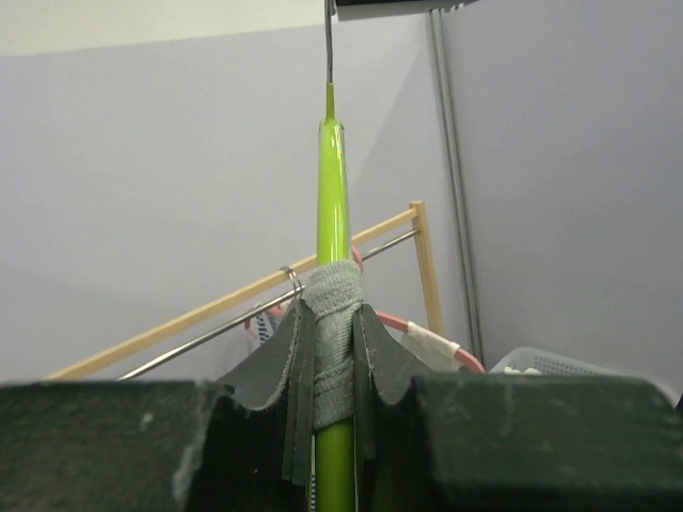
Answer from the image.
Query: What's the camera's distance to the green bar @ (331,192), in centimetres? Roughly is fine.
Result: 17 cm
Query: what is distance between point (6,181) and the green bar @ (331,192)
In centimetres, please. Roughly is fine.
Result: 59 cm
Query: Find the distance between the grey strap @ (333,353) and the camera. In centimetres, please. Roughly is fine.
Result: 12 cm
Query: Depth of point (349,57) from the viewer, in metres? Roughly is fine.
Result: 0.83 m
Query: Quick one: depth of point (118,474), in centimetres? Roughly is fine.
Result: 3 cm
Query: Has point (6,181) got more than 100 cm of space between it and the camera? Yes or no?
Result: no
